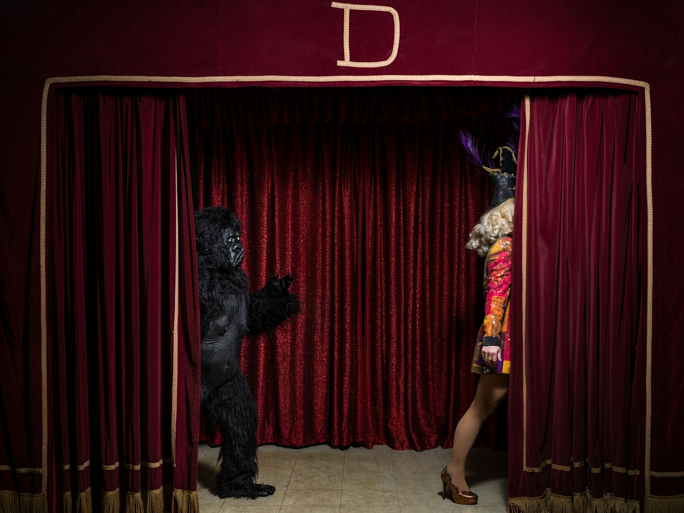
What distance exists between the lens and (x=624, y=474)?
229cm

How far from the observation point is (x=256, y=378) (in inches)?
133

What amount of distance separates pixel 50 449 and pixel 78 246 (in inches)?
32.6

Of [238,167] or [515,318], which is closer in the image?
[515,318]

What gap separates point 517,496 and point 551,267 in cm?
97

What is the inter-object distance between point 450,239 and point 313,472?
5.16ft

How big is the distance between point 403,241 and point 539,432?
4.70 ft

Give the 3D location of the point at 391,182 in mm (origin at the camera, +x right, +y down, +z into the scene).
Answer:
(300, -451, 3367)

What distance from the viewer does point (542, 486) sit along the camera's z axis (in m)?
2.32

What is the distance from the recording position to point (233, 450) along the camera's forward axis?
8.66 feet

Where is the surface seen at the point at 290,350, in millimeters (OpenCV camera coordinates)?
(-315, 576, 3385)

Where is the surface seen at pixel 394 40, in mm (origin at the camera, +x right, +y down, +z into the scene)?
(209, -861, 2201)

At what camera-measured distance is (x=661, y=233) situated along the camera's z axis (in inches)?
89.5

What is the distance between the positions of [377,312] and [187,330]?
137 centimetres

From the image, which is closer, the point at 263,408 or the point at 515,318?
the point at 515,318

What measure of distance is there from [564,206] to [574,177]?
0.13 metres

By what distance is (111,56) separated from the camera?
7.28ft

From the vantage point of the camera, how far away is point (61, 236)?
7.46 ft

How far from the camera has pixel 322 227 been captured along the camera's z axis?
3.39 m

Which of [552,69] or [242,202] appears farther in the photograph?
[242,202]

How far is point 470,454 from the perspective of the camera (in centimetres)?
327
